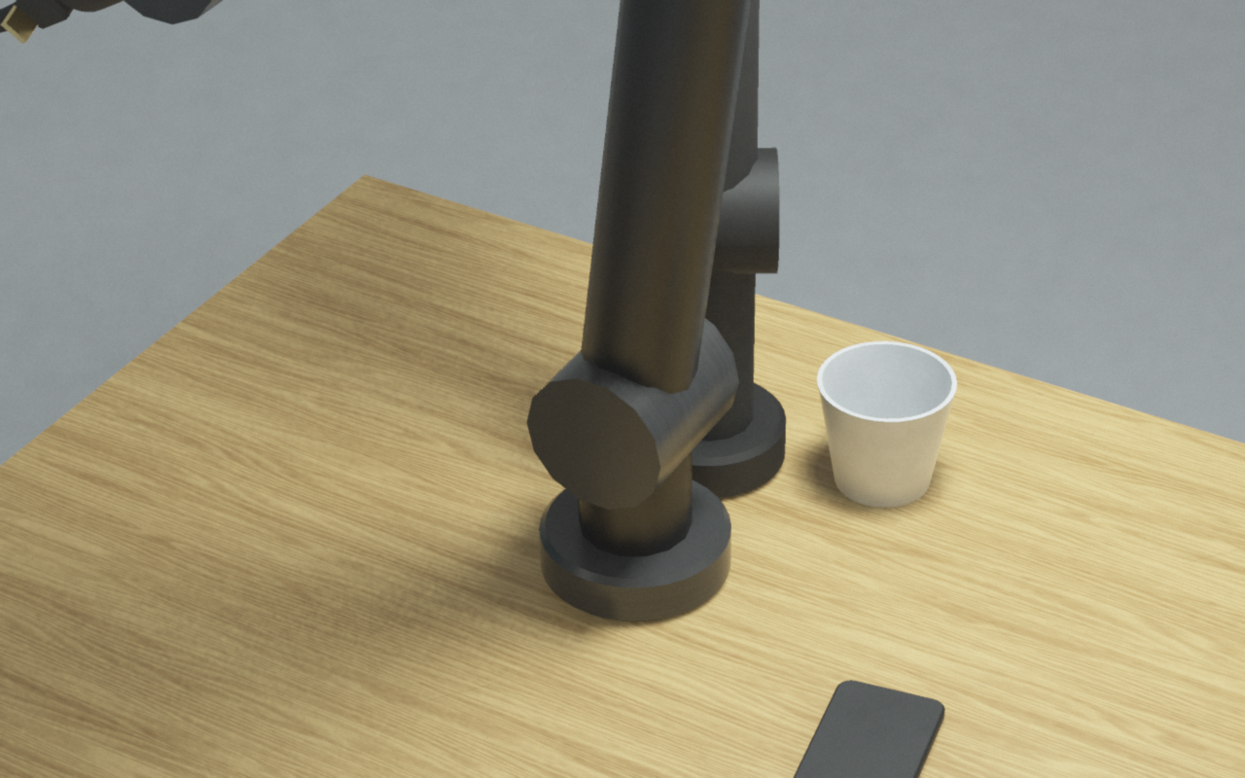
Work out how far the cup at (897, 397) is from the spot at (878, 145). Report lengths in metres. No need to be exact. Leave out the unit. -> 1.8
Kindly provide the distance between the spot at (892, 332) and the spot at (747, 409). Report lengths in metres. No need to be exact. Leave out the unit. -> 1.5
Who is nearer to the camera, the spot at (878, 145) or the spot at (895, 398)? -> spot at (895, 398)
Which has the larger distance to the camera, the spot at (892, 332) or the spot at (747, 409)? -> spot at (892, 332)
